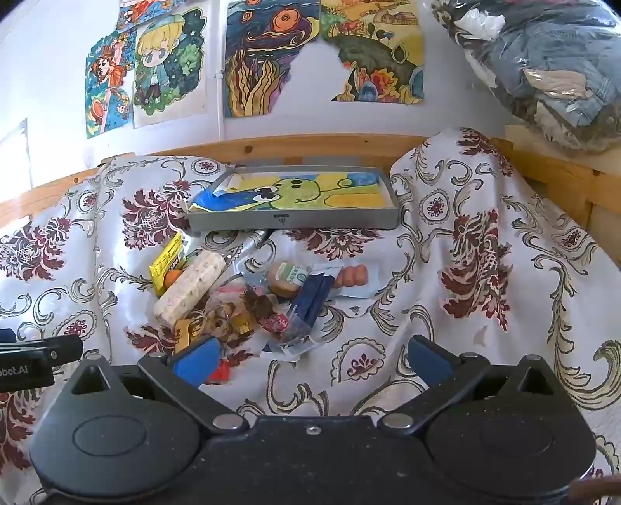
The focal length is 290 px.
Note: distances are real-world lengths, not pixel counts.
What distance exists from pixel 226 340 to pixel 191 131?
0.667m

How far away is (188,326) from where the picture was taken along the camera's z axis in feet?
1.013

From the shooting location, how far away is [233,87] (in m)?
0.646

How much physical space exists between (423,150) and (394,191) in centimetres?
13.7

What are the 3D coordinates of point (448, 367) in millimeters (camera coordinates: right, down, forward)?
(45, 34, 86)

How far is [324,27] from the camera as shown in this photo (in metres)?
0.557

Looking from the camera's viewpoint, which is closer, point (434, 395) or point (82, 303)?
point (434, 395)

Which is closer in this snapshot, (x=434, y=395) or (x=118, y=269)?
(x=434, y=395)

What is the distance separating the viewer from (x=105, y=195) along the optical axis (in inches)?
17.56

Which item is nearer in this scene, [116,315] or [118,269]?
[116,315]

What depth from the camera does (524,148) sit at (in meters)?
0.510

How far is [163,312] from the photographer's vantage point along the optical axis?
324mm

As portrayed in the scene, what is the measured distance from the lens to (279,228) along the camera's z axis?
465mm

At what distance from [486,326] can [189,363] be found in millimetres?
235

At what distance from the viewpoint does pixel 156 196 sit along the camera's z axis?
19.91 inches

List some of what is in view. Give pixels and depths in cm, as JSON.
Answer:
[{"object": "wooden bed rail", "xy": [311, 146], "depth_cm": 64.5}, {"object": "dark blue sachet", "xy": [313, 295], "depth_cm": 34.3}, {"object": "long white rice-cracker bar", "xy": [190, 286], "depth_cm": 35.5}, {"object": "grey tray", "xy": [295, 222], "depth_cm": 44.7}, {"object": "yellow packet", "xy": [168, 260], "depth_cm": 39.2}]

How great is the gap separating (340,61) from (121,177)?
590 mm

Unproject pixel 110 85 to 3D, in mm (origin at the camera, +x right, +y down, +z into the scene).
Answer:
(-665, -597, 630)
